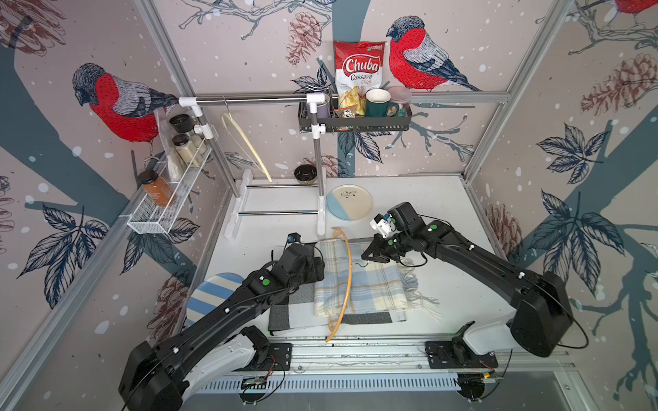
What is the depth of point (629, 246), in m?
0.59
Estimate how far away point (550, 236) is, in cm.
80.2
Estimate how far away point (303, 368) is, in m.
0.73
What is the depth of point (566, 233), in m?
0.75
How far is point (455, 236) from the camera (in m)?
0.56
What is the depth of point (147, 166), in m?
0.75
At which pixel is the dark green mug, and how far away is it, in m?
(379, 102), 0.813 m
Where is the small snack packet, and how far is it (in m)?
(345, 112), 0.859 m
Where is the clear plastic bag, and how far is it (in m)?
(177, 172), 0.724 m
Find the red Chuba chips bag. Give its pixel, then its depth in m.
(358, 65), 0.798 m
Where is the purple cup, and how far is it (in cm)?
(324, 110), 83.3 cm
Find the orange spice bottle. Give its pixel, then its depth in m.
(158, 188), 0.680 m
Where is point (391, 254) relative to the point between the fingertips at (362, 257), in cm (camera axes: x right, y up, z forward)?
7.2, 2.7, -8.0
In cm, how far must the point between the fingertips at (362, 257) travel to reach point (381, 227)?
11.2
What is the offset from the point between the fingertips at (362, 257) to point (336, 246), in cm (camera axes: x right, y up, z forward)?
-8.1, 0.5, 14.9
